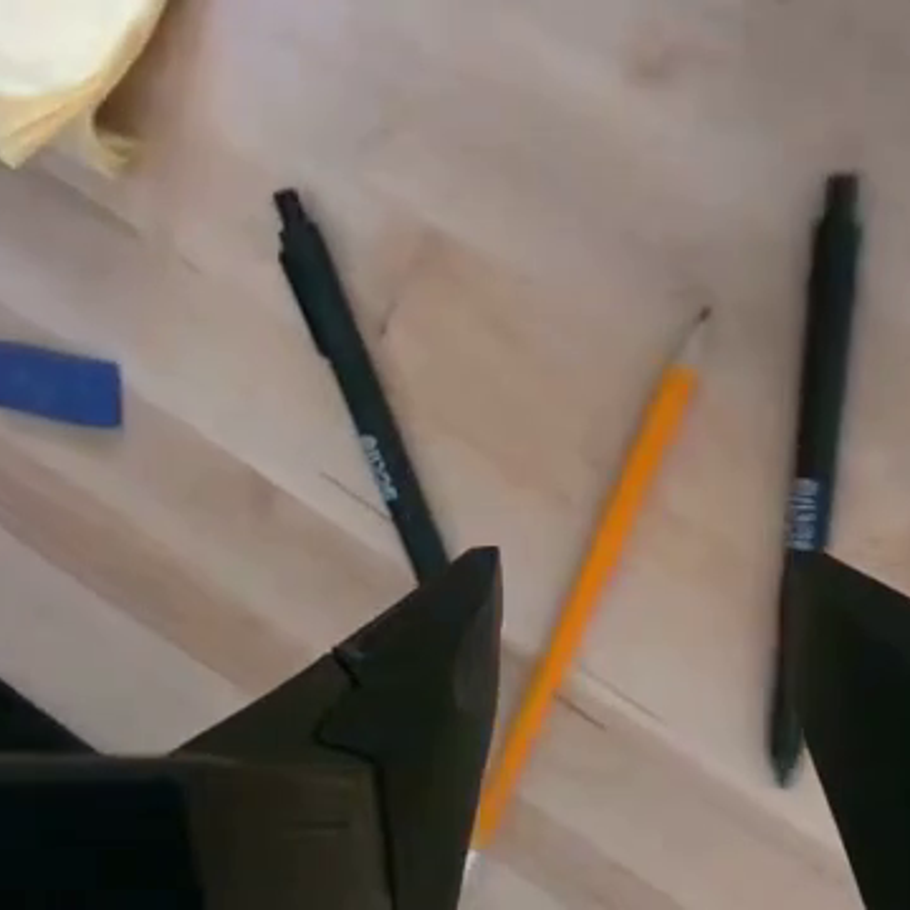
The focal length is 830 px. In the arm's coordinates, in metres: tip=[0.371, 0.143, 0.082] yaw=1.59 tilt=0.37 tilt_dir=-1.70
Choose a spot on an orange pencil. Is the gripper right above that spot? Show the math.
Orange pencil: at (678, 377)
Going straight down, the gripper lands at: (762, 420)
Offset right in the image ≈ -0.020 m
Offset up in the image ≈ 0.009 m
Image right, in the arm's axes = (cos(yaw), sin(yaw)) = (cos(1.59), sin(1.59)) = (-0.019, 1.000)
Image up, in the arm's axes = (-sin(yaw), cos(yaw)) = (-1.000, -0.019)
Move = offset right × image right + offset up × image up = -0.020 × (-0.019, 1.000) + 0.009 × (-1.000, -0.019) = (-0.009, -0.020) m
Target = tip + move = (0.371, 0.143) + (-0.009, -0.020) = (0.362, 0.123) m
Distance to move = √((-0.009)² + (-0.020)²) = 0.022 m
Lined up (within 0.02 m)? 0.022 ≥ 0.02, so no
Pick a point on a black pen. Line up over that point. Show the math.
Black pen: at (309, 264)
Going straight down, the gripper lands at: (762, 420)
Offset right in the image ≈ -0.113 m
Offset up in the image ≈ 0.033 m
Image right, in the arm's axes = (cos(yaw), sin(yaw)) = (cos(1.59), sin(1.59)) = (-0.019, 1.000)
Image up, in the arm's axes = (-sin(yaw), cos(yaw)) = (-1.000, -0.019)
Move = offset right × image right + offset up × image up = -0.113 × (-0.019, 1.000) + 0.033 × (-1.000, -0.019) = (-0.031, -0.114) m
Target = tip + move = (0.371, 0.143) + (-0.031, -0.114) = (0.340, 0.029) m
Distance to move = √((-0.031)² + (-0.114)²) = 0.118 m
Lined up before the move (within 0.02 m)? 0.118 ≥ 0.02, so no
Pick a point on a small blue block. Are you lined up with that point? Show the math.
Small blue block: at (51, 382)
Going straight down, the gripper lands at: (762, 420)
Offset right in the image ≈ -0.214 m
Offset up in the image ≈ -0.006 m, after correcting for the viewing angle (in raw pixels, the point is above the landing spot)
Image right, in the arm's axes = (cos(yaw), sin(yaw)) = (cos(1.59), sin(1.59)) = (-0.019, 1.000)
Image up, in the arm's axes = (-sin(yaw), cos(yaw)) = (-1.000, -0.019)
Move = offset right × image right + offset up × image up = -0.214 × (-0.019, 1.000) + (-0.006) × (-1.000, -0.019) = (0.010, -0.214) m
Target = tip + move = (0.371, 0.143) + (0.010, -0.214) = (0.381, -0.071) m
Distance to move = √(0.010² + (-0.214)²) = 0.214 m
Lined up (within 0.02 m)? 0.214 ≥ 0.02, so no
